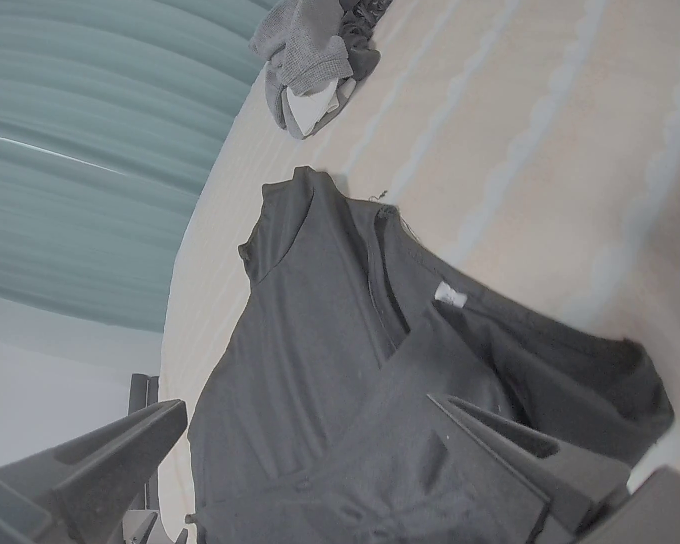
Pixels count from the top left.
How far back from the lens is the spot at (x=185, y=59)? Tell me briefly.
961 mm or so.
How far back from the lens is the spot at (x=282, y=448)? Tell me briefly.
220 mm or so.
How far back from the lens is the spot at (x=316, y=262)? Tell me briefly.
255 mm or so.
How far back from the lens is the spot at (x=436, y=238)? Tell me briefly.
171 mm or so.
How far back from the lens is the spot at (x=162, y=248)? Tell me briefly.
1668 mm or so.
How far back from the lens is the spot at (x=67, y=345)? Tell me briefly.
1451 mm or so.
The spot at (x=376, y=188) is how far from the camera? Tell me briefly.
Around 225 mm.
